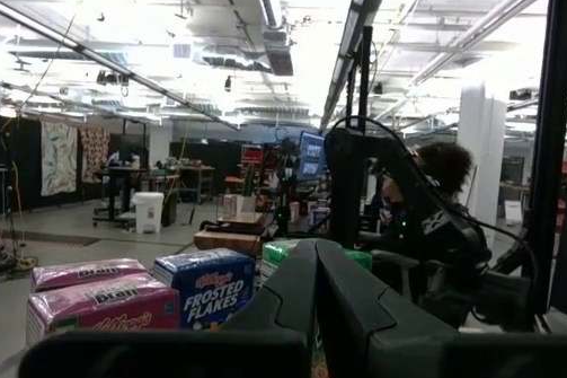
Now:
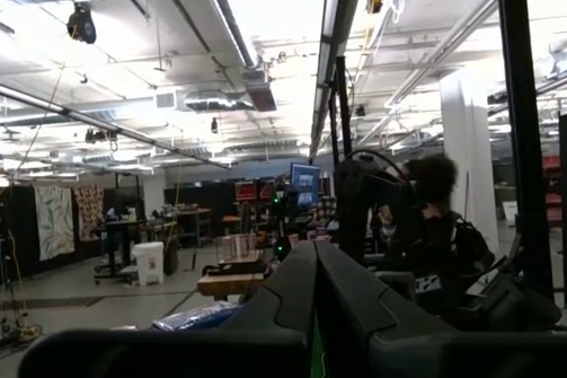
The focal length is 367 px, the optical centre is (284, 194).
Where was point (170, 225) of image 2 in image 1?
[173, 177]
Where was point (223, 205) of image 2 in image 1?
[227, 166]
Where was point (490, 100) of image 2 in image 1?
[512, 96]
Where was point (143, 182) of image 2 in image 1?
[150, 131]
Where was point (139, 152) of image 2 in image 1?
[149, 101]
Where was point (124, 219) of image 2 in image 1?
[127, 166]
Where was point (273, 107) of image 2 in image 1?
[290, 73]
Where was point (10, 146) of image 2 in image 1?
[20, 76]
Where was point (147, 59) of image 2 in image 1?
[168, 4]
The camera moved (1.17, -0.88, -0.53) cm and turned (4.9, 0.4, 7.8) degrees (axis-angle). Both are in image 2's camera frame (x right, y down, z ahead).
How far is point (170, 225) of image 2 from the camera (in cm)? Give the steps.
Match in image 1: (173, 177)
Lens distortion: small
Corrected for the turn = (173, 177) rotated by (-4.9, -0.4, -7.8) degrees = (171, 224)
Shift in x = 171 − 170 = 1 px, too small to triangulate
Depth by eye ≈ 557.8 cm
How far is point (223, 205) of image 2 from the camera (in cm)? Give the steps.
Match in image 1: (227, 166)
Lens distortion: small
Corrected for the turn = (227, 166) rotated by (-4.9, -0.4, -7.8) degrees = (223, 205)
Shift in x = 223 − 223 = 0 px, too small to triangulate
Depth by eye ≈ 571.5 cm
